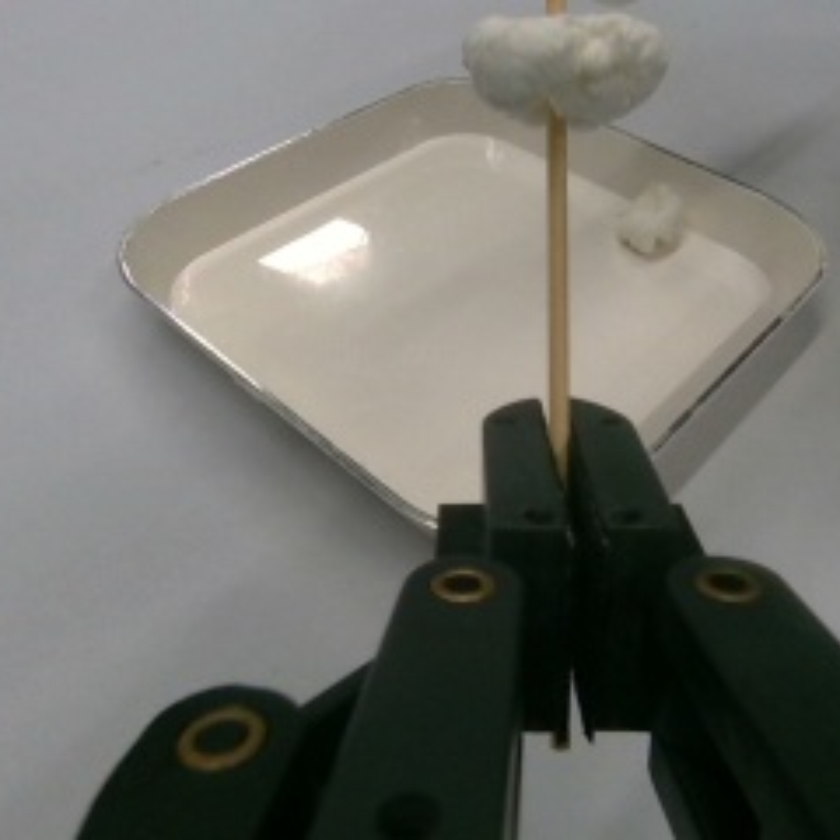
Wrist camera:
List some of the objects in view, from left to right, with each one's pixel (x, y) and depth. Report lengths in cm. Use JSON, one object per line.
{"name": "white tray", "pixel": [376, 278], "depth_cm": 21.8}
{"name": "white marshmallow", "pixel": [652, 222], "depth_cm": 22.3}

